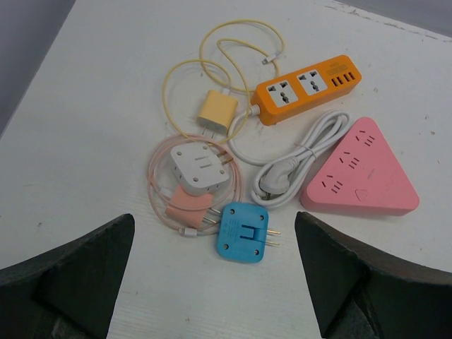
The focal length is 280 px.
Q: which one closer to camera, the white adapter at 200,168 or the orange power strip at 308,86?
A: The white adapter is nearer the lens.
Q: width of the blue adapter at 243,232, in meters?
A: Something like 0.054 m.
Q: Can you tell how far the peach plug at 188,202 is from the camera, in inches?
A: Somewhere near 11.9 in.
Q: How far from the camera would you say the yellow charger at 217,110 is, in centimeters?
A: Roughly 34.4 cm.
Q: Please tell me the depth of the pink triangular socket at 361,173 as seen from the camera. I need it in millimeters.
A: Somewhere near 333 mm.
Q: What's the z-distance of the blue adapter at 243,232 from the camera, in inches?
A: It's 12.2 in away.
